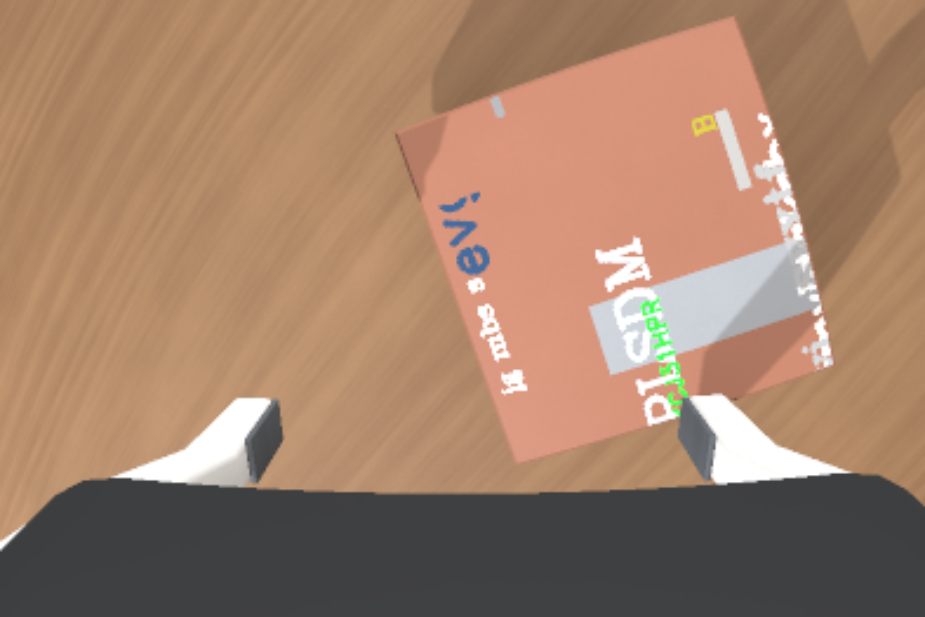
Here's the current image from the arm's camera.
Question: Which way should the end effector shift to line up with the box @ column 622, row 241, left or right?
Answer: right

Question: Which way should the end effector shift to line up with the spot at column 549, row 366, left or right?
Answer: right

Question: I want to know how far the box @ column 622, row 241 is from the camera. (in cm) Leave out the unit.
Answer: 14.6

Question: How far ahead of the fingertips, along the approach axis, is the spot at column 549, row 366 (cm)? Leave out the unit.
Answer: 1.1

